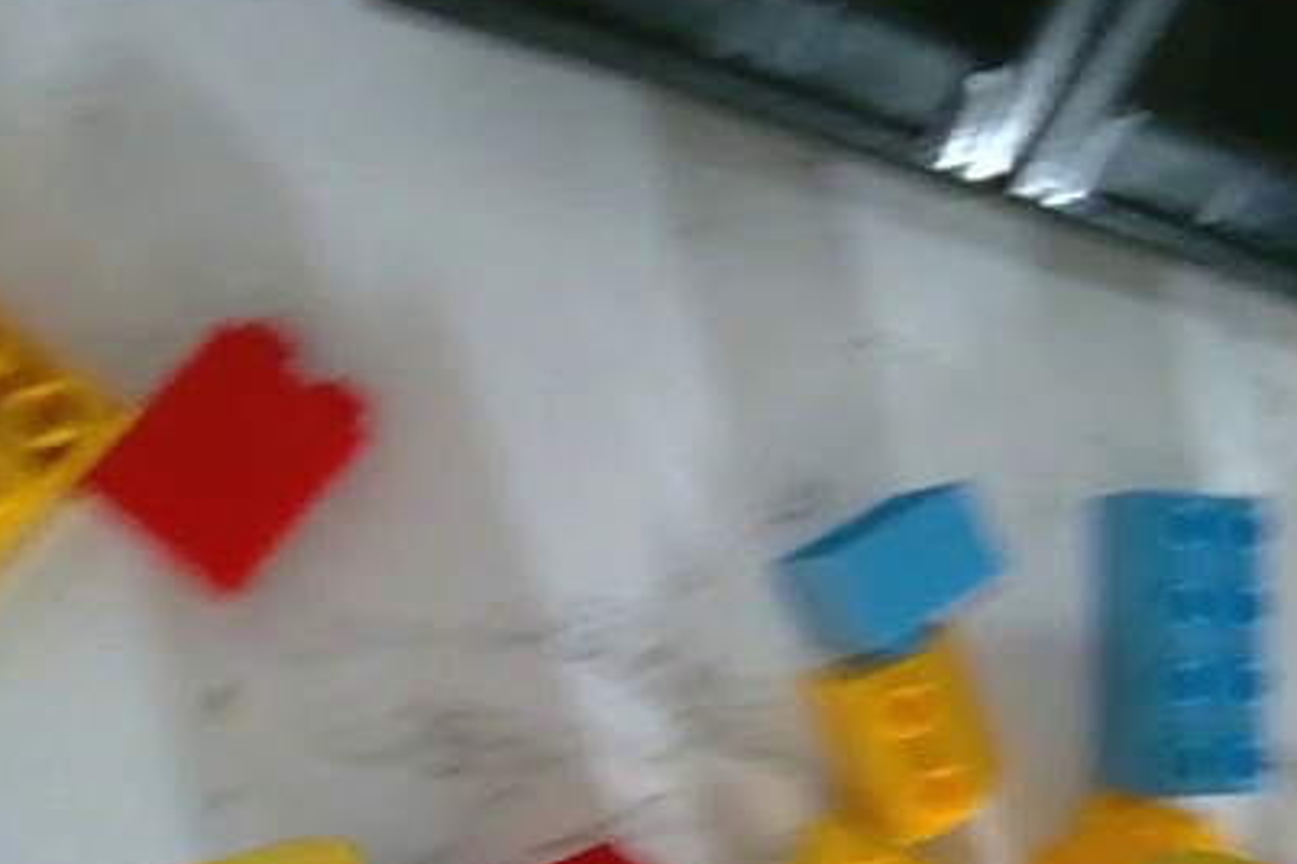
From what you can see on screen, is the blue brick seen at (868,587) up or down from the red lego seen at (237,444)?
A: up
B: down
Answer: B
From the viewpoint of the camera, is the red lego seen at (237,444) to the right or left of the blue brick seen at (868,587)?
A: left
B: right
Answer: A
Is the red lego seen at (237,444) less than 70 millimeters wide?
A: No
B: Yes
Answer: B
